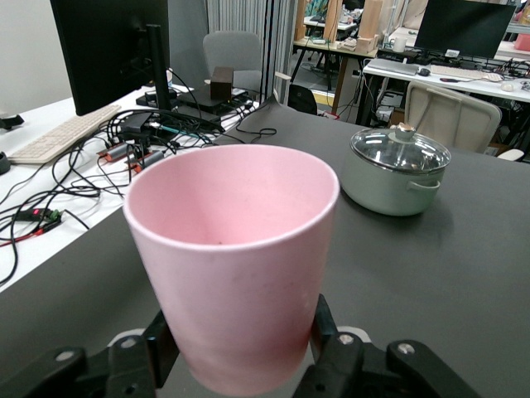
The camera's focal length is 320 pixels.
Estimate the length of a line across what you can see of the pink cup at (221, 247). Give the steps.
True size ≈ 9.7 cm
Edges: (196, 379), (242, 145)
Size in the image = √((242 − 196)² + (379 − 145)²) = 238 px
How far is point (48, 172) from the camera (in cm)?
85.8
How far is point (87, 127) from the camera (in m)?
1.034
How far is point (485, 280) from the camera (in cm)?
65.0
